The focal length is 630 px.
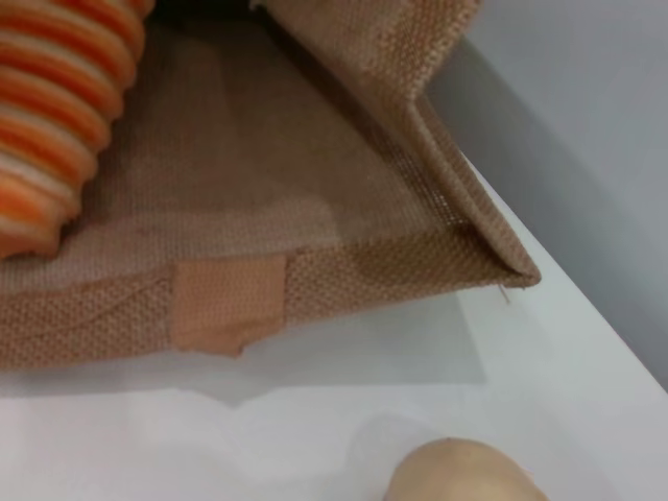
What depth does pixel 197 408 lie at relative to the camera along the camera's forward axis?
19.0cm

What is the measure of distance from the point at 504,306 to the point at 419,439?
69 mm

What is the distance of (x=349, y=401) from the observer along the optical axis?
0.205 meters

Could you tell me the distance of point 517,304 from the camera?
249 mm

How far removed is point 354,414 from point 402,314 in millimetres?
44

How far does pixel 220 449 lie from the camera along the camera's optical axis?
0.607ft

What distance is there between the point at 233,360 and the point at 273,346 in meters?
0.015

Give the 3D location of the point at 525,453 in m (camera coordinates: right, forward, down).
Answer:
(0.061, 0.212, 0.067)

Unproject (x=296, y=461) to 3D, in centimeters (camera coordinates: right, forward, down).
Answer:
(-1.3, 18.9, 6.2)

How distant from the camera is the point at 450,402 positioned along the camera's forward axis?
0.215 metres

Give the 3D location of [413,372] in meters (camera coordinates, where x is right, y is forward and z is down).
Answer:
(0.025, 0.218, 0.041)

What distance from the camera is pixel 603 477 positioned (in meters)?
0.215

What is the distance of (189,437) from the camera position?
0.185m

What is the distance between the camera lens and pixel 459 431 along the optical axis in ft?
0.685

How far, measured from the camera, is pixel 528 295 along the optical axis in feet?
0.831
